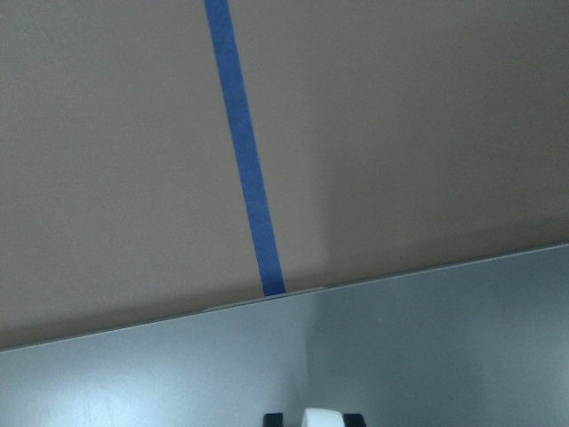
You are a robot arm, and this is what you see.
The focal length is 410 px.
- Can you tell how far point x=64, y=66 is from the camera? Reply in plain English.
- That's 7.2 inches.
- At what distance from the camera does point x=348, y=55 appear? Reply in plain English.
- About 7.1 inches.
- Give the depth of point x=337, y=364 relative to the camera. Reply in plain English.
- Point x=337, y=364 sits about 7.2 inches away.
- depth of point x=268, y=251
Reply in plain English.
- Close to 7.4 inches.
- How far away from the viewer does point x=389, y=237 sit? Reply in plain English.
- Roughly 7.4 inches.
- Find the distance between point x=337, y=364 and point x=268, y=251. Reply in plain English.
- Just about 2.3 inches.
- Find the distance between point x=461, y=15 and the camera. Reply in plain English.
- The camera is 6.9 inches from point x=461, y=15.
